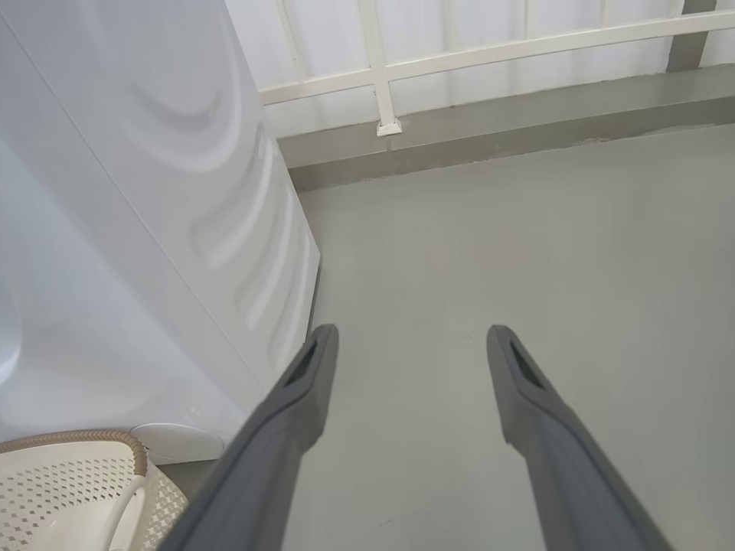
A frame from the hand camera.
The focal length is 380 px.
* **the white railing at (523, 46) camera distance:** 89.4 cm
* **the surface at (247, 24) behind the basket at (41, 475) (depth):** 45.5 cm
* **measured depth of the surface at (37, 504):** 50.1 cm
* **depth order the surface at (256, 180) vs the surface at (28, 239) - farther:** the surface at (256, 180)
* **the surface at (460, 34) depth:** 95.0 cm
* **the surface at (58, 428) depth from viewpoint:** 44.8 cm
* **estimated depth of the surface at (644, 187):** 72.2 cm
